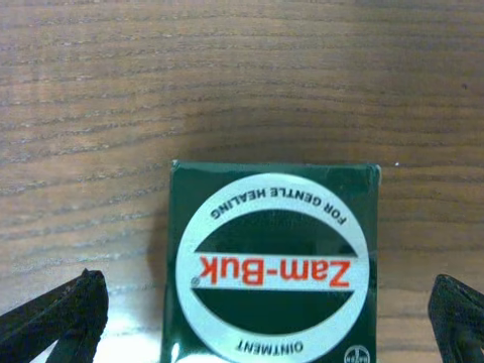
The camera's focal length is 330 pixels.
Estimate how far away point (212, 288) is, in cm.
9.2
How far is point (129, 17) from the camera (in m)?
0.123
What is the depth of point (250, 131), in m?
0.122
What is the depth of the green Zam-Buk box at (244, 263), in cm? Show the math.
True span: about 6.0 cm
Opposite edges: (167, 262), (376, 266)
Span in pixels = sqrt((376 - 167)^2 + (266 - 262)^2) = 209 px
Depth = focal length * true span / span in pixels = 330 * 6.0 / 209 = 9.5 cm
